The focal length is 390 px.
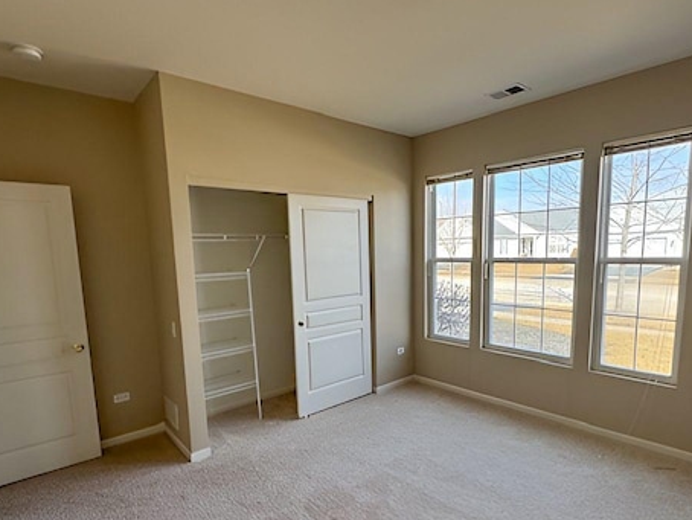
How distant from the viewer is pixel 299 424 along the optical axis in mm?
3493

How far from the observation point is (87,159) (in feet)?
10.6

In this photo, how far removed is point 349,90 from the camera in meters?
3.26

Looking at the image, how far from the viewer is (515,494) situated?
2311 millimetres

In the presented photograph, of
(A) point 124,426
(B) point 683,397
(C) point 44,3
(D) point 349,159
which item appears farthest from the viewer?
(D) point 349,159

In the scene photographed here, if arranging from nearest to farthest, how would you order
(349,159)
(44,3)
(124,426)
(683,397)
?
(44,3), (683,397), (124,426), (349,159)

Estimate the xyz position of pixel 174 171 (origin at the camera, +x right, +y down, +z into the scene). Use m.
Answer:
(-1.20, -0.60, 2.94)

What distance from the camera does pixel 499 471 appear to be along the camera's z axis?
8.44ft

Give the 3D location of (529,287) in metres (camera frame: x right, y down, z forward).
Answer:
(1.72, 0.27, 3.56)

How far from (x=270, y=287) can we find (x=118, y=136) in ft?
5.97

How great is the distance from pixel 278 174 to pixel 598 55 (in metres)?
2.47

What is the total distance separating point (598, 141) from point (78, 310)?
13.7ft

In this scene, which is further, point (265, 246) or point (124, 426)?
point (265, 246)

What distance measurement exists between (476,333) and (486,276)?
0.59 metres

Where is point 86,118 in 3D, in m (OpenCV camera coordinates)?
(-1.96, -1.05, 3.26)

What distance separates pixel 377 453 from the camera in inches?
114

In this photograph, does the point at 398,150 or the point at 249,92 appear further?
the point at 398,150

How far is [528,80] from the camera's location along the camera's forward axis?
10.0 ft

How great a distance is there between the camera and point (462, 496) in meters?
2.33

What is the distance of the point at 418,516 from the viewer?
217cm

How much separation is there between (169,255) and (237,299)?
110 centimetres

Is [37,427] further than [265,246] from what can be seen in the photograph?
No

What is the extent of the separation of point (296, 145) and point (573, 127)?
7.57ft
